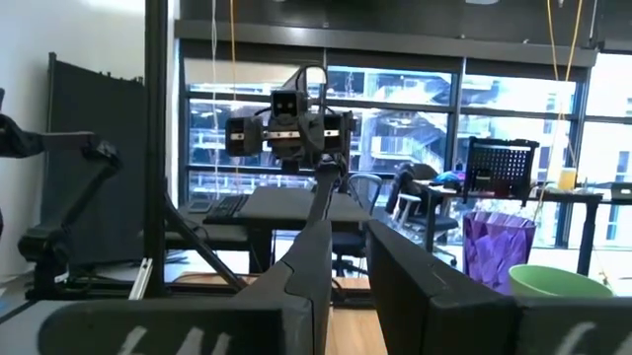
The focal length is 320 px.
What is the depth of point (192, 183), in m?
3.64
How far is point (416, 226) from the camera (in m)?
3.34
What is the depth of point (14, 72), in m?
2.29
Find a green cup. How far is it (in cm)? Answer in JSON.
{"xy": [565, 284], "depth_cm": 33.5}
